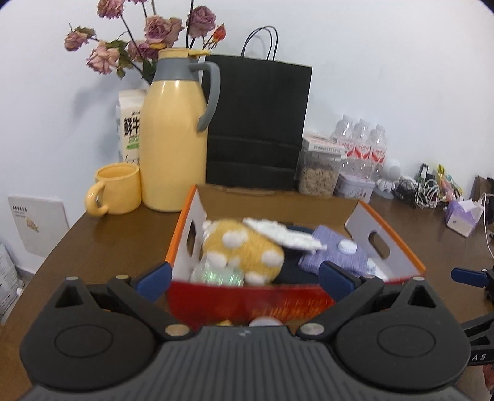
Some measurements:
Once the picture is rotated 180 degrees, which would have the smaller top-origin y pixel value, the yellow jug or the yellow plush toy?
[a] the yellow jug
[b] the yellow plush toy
b
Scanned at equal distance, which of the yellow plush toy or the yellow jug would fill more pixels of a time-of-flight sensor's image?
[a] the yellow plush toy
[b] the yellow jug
b
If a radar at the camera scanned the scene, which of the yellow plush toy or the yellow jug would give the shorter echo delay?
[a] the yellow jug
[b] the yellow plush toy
b
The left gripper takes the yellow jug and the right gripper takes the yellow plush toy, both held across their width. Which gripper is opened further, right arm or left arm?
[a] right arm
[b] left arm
b
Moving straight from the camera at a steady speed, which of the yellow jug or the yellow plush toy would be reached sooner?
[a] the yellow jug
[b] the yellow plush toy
b
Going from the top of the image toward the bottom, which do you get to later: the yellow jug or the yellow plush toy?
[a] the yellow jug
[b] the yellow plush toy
b
